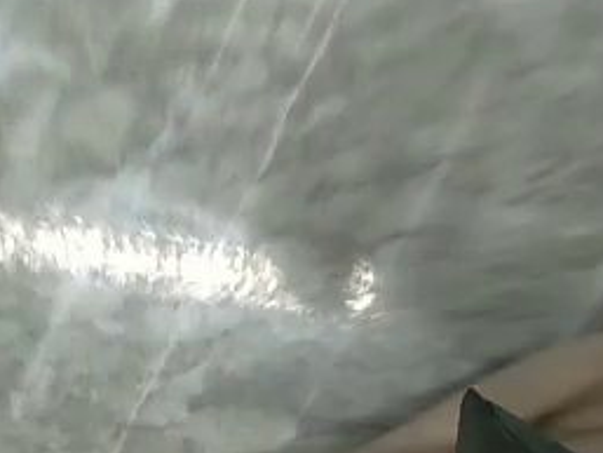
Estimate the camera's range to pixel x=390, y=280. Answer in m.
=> 0.201
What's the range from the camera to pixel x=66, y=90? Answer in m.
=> 0.213
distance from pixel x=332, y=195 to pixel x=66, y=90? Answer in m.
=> 0.067
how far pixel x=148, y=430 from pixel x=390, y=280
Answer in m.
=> 0.074
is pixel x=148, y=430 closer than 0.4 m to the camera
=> Yes.
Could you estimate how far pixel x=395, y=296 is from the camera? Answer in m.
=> 0.201
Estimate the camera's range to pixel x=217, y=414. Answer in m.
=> 0.220
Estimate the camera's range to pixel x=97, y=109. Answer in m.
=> 0.212
